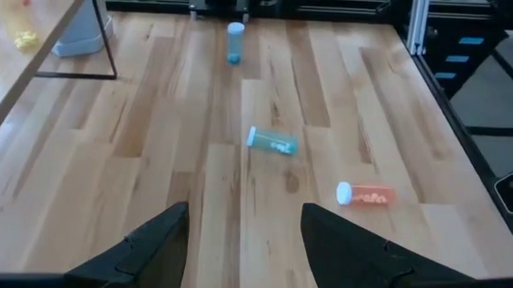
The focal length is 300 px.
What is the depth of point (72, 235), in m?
0.322
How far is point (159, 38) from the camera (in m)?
0.552
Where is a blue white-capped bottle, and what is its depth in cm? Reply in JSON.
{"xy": [235, 30], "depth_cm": 46.9}
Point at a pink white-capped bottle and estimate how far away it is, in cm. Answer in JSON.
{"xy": [352, 194], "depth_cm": 34.3}
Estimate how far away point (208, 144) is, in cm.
40.4
